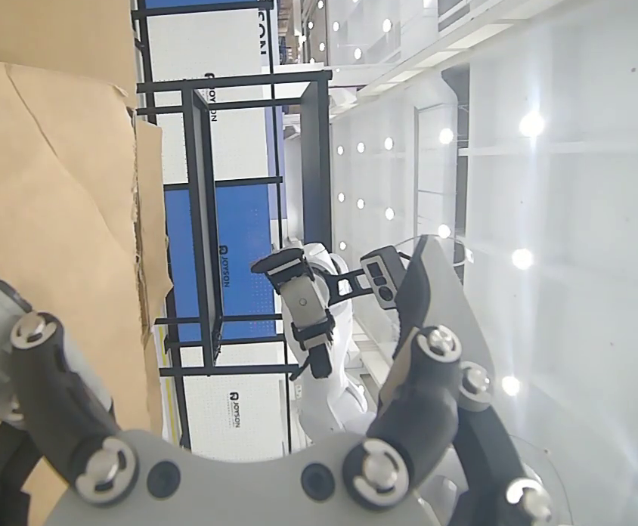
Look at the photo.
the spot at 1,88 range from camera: 0.12m
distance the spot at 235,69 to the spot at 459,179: 3.57m
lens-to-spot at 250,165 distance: 3.05m
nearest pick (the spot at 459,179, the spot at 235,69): The spot at 235,69
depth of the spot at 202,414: 3.54m
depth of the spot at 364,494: 0.06m
